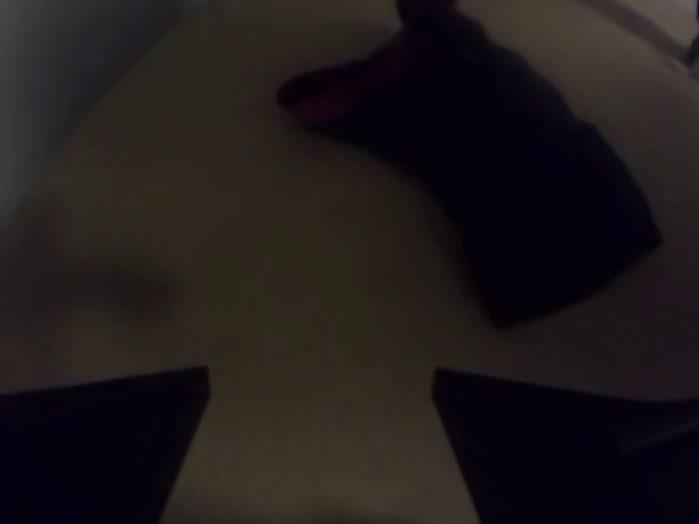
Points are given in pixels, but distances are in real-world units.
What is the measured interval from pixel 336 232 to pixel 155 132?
0.229 meters

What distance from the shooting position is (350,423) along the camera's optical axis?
240 mm

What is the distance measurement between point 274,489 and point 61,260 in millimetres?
301

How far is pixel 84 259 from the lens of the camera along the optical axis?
0.998 feet

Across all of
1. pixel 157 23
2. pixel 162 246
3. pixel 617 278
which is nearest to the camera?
pixel 617 278

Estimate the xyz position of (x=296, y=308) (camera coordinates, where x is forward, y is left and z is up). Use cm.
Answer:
(27.0, 3.8, -3.3)

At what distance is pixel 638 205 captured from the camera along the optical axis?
0.255 m

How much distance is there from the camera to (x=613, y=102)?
0.312 metres

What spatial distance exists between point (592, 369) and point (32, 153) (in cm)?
69.8

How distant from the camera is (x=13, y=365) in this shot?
0.274 metres

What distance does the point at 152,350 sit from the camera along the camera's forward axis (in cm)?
26.9

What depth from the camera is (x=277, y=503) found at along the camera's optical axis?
22.3cm

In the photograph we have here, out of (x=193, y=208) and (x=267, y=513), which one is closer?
(x=267, y=513)

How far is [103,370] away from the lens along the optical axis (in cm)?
26.6

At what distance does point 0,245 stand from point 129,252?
24.0 cm

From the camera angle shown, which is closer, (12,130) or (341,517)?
(341,517)

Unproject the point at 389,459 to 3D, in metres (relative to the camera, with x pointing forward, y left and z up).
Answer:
(0.229, -0.028, -0.130)

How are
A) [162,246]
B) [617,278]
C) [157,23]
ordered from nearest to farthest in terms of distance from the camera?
[617,278] < [162,246] < [157,23]

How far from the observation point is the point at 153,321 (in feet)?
0.907

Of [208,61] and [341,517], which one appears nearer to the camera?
[341,517]

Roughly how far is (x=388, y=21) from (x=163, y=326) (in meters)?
0.388

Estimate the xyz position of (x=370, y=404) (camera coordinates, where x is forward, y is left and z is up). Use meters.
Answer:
(0.243, -0.015, -0.095)

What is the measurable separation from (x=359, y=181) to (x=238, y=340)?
15.4cm
